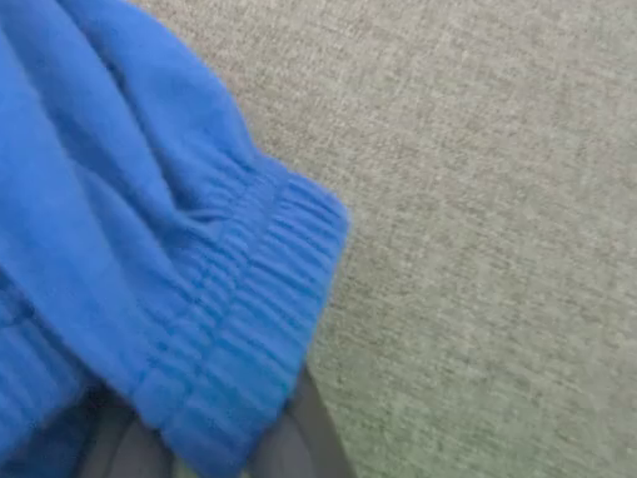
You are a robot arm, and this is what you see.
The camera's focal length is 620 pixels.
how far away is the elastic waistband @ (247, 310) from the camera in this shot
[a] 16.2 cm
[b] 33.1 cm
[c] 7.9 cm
c
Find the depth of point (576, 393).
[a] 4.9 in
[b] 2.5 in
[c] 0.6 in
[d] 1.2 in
a
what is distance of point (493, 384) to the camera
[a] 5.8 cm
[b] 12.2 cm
b
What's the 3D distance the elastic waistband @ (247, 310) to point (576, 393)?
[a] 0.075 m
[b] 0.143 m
a
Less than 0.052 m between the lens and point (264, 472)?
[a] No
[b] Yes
a
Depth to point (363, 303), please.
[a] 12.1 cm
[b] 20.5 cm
a
